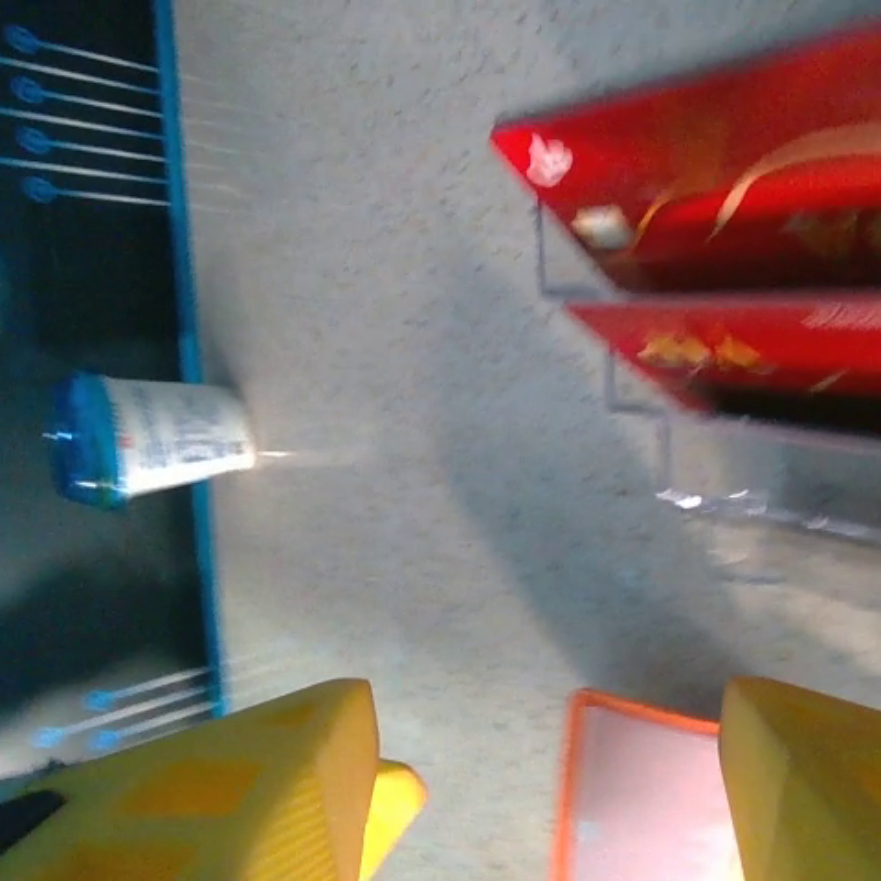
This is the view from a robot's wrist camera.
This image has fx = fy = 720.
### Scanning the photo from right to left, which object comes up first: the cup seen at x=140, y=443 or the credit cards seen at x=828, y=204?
The credit cards.

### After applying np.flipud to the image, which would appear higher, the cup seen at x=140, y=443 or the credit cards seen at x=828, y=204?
The cup.

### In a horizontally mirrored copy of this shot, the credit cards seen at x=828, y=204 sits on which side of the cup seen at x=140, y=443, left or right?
Left.

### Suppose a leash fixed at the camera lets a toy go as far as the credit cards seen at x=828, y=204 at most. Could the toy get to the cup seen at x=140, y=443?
No.

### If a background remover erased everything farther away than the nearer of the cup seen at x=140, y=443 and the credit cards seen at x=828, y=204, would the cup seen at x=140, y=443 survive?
No.

